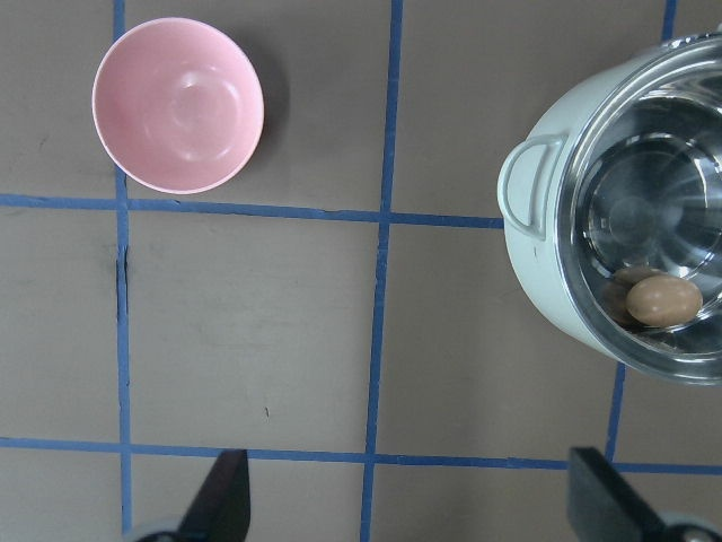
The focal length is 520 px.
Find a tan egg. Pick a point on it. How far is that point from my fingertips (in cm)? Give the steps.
Where the fingertips would meet: at (404, 460), depth ≈ 16.0 cm
Tan egg: at (662, 299), depth ≈ 42.4 cm
Forward = object depth - fingertip depth = 42.4 - 16.0 = 26.4 cm
Right of the fingertips ≈ 23.0 cm
Down from the fingertips ≈ -3.4 cm
Distance = sqrt(forward^2 + right^2 + down^2) = sqrt(26.4^2 + 23.0^2 + (-3.4)^2) = 35.2 cm
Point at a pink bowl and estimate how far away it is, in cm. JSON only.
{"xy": [176, 89], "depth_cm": 45.3}
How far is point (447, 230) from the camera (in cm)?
48.6
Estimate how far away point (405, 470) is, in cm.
52.1
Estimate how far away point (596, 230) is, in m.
0.45
